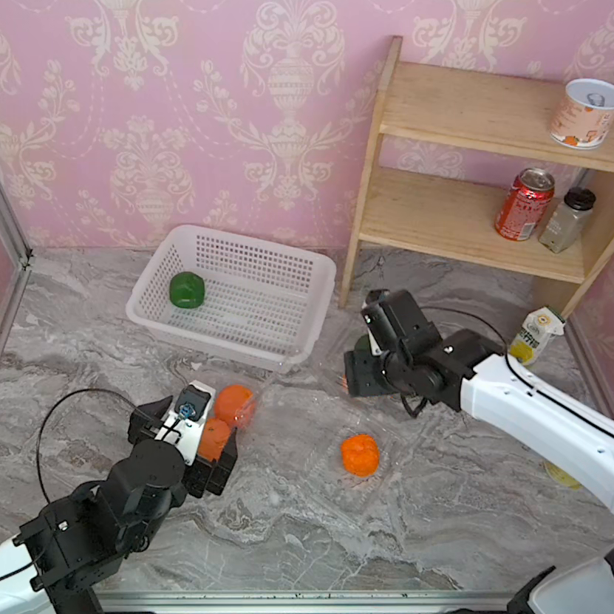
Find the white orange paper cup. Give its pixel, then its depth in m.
(585, 119), 0.724 m
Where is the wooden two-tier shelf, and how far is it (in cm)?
(508, 120), 80.2 cm
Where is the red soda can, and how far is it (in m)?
(522, 208), 0.885 m
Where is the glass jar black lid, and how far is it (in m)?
(563, 234), 0.898 m
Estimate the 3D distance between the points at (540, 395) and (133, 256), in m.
0.907
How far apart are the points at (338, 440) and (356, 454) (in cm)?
5.5
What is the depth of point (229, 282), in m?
1.160
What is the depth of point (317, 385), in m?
0.992
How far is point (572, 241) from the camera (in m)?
0.918
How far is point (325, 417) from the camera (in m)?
0.981
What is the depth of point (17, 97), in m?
0.980
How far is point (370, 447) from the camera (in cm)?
88.8
